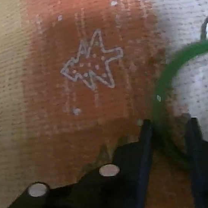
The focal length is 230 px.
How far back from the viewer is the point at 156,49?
0.130 metres

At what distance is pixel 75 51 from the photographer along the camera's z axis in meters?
0.147

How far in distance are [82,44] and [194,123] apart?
0.085m

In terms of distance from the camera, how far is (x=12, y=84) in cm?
15.7

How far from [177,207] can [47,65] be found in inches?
4.52

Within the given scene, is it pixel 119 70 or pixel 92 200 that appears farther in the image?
pixel 119 70

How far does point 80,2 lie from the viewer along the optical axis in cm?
15.7

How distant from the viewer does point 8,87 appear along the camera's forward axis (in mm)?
157

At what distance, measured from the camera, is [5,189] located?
0.136m

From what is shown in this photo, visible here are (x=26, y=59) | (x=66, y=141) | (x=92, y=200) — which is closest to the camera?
(x=92, y=200)

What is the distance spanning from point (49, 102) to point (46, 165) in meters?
0.038

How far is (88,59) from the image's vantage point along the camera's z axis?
142mm

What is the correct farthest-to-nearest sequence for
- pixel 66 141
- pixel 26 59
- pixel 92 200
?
1. pixel 26 59
2. pixel 66 141
3. pixel 92 200

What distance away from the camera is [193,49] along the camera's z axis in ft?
0.391

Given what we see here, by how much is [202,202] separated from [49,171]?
0.090 meters

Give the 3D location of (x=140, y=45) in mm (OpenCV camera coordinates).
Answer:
(21, -35, 134)

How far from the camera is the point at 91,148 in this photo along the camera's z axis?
12.6cm

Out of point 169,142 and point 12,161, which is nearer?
point 169,142

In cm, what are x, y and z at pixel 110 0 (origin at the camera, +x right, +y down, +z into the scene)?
(0.2, -7.0, 14.9)

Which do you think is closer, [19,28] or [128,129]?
[128,129]

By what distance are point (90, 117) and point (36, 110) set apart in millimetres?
38

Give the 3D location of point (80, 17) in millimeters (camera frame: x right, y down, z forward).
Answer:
(-18, -58, 153)

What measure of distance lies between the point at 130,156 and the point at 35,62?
0.321 feet
